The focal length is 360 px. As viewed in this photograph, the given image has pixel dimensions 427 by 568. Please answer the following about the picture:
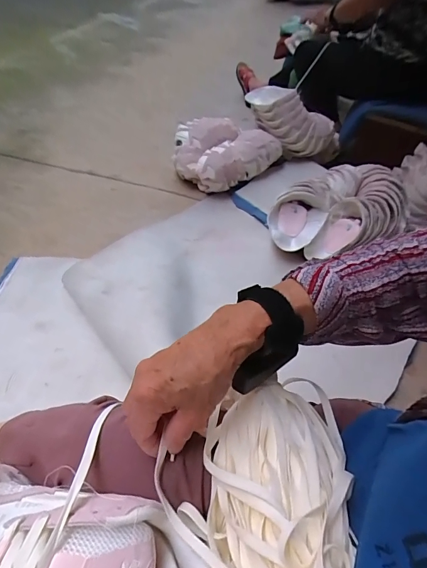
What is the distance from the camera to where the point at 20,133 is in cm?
154.5

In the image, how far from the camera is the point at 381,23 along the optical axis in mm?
1275

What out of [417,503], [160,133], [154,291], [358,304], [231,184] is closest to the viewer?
[417,503]

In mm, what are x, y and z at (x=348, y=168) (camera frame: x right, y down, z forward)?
(443, -377, 1180)

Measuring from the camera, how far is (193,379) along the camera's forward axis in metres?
0.27

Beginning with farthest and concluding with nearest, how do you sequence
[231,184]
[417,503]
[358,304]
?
[231,184] > [358,304] > [417,503]

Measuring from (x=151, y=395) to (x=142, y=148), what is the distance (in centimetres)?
140.8

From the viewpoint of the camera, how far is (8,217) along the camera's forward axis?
110.6 centimetres

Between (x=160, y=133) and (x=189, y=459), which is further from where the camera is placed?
(x=160, y=133)

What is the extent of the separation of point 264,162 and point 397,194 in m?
0.46

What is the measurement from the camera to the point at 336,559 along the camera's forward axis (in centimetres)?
26.5

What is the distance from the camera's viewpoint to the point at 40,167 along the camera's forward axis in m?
1.38

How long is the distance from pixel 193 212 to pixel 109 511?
1.05m

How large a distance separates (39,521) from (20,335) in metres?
0.63

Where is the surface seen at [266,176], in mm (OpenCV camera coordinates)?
(198, -401, 1344)

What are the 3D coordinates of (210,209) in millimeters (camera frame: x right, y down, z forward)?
(-10, -263, 1276)

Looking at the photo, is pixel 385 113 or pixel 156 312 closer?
pixel 156 312

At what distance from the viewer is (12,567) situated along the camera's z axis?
240 mm

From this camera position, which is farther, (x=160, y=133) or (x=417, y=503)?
(x=160, y=133)

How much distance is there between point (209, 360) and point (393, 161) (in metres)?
1.60

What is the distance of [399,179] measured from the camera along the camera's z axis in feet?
3.87

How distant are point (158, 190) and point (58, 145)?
1.733 ft

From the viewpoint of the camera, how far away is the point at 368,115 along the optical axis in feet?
4.31
